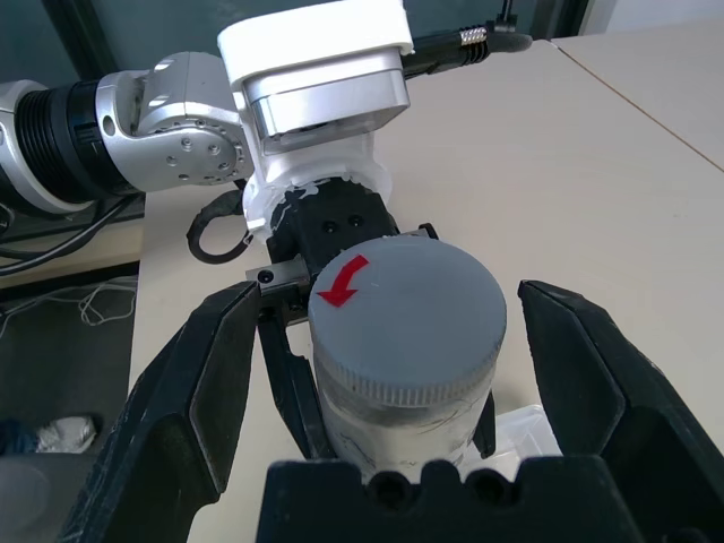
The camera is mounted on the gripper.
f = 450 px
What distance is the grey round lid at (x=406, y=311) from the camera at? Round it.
11 centimetres
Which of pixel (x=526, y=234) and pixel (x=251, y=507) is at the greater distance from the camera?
pixel (x=526, y=234)
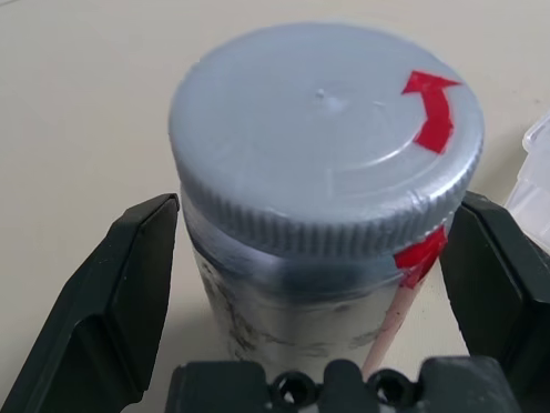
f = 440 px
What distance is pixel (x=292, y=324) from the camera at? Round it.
7 centimetres
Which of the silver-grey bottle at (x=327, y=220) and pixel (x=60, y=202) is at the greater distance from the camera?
pixel (x=60, y=202)
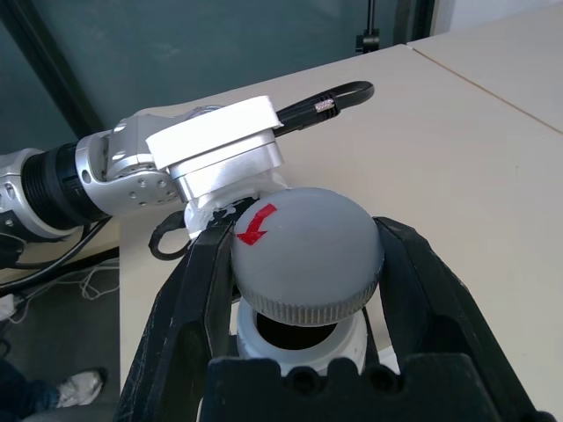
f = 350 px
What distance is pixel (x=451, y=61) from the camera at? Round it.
67 centimetres
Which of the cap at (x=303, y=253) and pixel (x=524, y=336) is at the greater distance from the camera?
pixel (x=524, y=336)
